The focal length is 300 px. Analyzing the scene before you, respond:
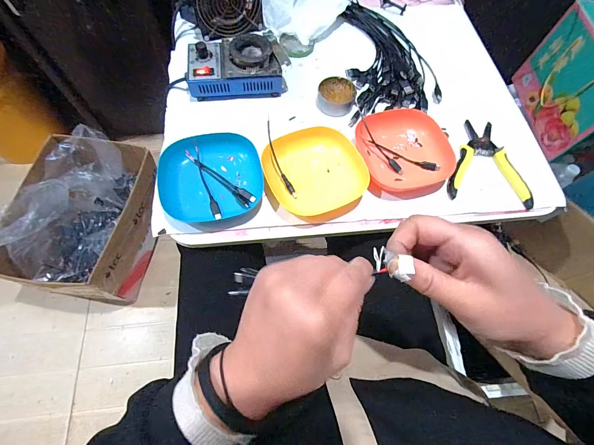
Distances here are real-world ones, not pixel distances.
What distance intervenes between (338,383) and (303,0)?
25.76 inches

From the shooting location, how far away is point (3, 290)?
0.841 metres

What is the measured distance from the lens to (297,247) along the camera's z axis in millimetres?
965

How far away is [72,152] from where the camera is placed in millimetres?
763

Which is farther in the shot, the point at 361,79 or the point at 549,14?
the point at 549,14

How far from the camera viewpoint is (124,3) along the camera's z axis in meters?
0.679

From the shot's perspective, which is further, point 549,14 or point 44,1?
point 549,14

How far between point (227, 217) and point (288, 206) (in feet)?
0.280

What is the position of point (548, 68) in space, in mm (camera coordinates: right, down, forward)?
(680, -417, 818)

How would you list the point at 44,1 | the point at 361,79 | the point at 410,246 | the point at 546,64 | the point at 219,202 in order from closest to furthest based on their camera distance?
1. the point at 410,246
2. the point at 219,202
3. the point at 361,79
4. the point at 44,1
5. the point at 546,64

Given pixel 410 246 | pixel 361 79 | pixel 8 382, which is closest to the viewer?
pixel 410 246

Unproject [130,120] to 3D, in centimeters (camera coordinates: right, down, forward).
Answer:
(-55.0, -33.7, 100.3)

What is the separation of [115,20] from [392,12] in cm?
61.0

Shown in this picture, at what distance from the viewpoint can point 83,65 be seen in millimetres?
812

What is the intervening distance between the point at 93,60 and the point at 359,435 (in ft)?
3.257

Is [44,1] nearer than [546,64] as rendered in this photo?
Yes

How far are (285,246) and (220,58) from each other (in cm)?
58.4

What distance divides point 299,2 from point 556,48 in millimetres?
709

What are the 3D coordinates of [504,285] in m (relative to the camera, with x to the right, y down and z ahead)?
(0.134, 0.041, 0.195)

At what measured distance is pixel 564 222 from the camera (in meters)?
0.621

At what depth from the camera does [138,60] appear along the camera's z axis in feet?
2.498

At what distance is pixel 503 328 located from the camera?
20.2 cm

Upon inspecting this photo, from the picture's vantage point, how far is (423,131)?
18.93 inches
